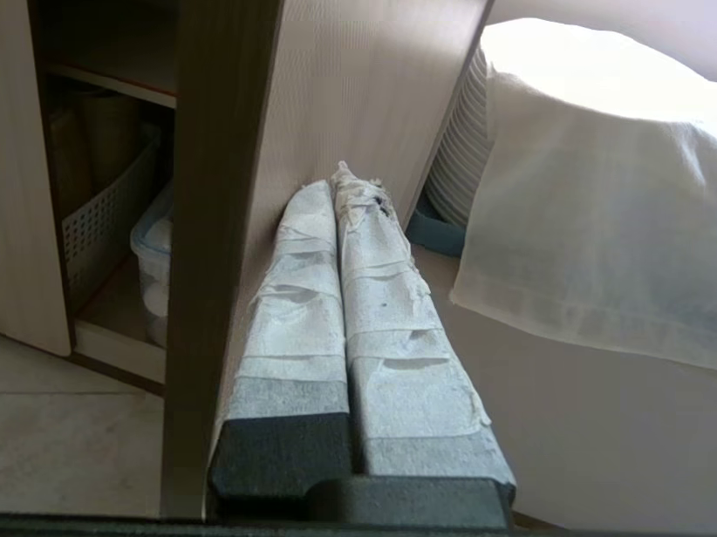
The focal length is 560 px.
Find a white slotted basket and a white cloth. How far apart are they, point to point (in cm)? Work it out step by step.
White slotted basket: at (97, 226), depth: about 92.8 cm
White cloth: at (655, 248), depth: about 57.6 cm
Difference across the image: about 69.7 cm
Depth difference = 92.8 - 57.6 = 35.2 cm
Total distance = sqrt(difference across the image^2 + depth difference^2) = sqrt(69.7^2 + 35.2^2) = 78.1 cm
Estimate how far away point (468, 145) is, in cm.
61.2
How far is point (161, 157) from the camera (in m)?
1.07
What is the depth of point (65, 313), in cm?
85.3
